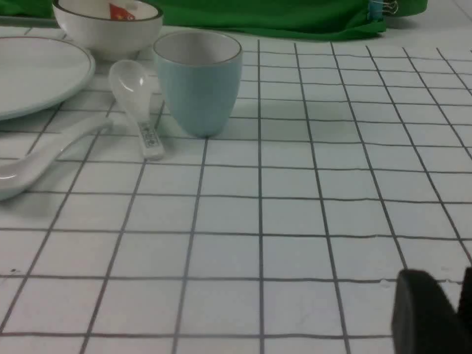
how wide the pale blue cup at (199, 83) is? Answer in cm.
Somewhere near 6.9 cm.

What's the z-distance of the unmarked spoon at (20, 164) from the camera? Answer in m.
0.362 m.

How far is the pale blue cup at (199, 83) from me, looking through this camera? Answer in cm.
Somewhere near 36.6 cm.

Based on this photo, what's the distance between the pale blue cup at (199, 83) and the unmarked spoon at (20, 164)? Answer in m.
The distance is about 0.158 m.

